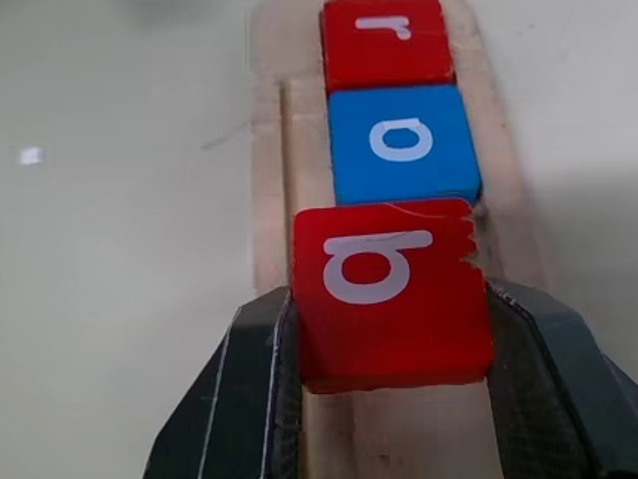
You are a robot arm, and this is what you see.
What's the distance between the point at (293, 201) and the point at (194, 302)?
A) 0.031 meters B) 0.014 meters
A
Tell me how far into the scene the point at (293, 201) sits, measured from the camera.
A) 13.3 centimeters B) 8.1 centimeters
A
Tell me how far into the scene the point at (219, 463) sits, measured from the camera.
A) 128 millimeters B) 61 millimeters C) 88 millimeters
B
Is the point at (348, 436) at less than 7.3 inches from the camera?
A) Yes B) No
A
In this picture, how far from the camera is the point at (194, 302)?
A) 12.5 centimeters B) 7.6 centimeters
A
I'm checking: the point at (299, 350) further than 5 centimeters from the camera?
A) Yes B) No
A
